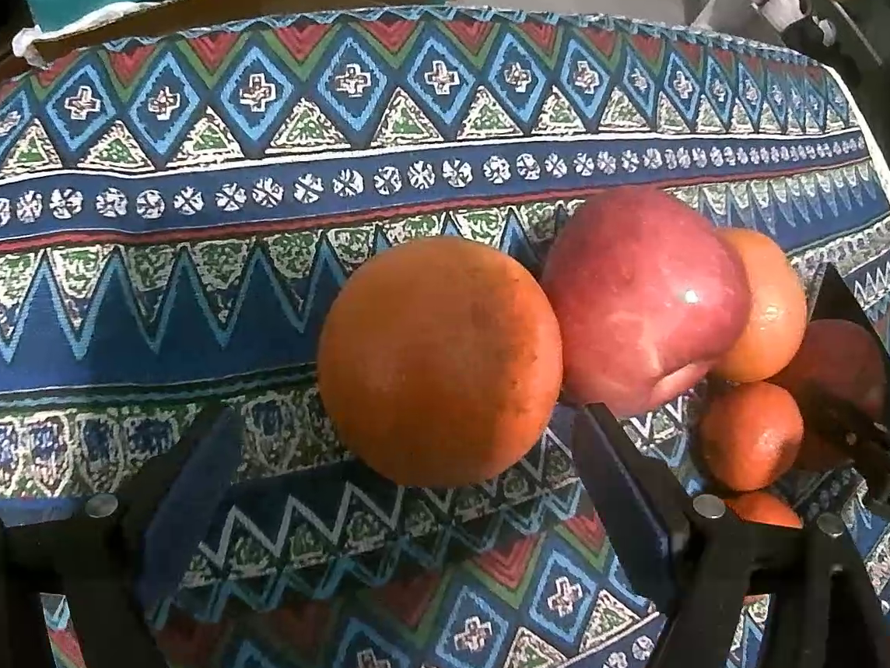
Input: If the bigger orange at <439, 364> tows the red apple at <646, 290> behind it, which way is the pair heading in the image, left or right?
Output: left
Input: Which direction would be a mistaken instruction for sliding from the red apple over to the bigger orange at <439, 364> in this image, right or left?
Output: right
